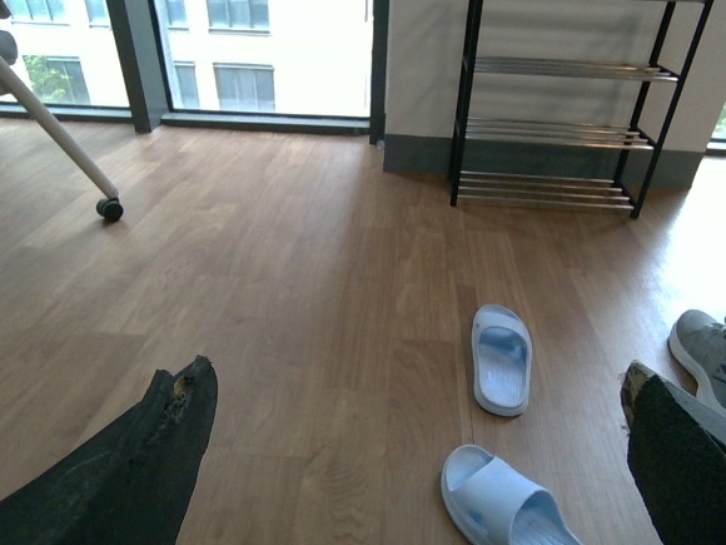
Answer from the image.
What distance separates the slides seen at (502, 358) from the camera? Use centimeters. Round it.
About 81 cm

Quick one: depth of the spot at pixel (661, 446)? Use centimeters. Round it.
About 9 cm

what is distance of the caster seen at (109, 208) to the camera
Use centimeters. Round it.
About 124 cm

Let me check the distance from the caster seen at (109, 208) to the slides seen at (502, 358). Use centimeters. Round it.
About 100 cm

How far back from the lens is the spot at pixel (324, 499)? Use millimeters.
About 629 mm

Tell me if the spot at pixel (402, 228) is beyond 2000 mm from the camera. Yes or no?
No

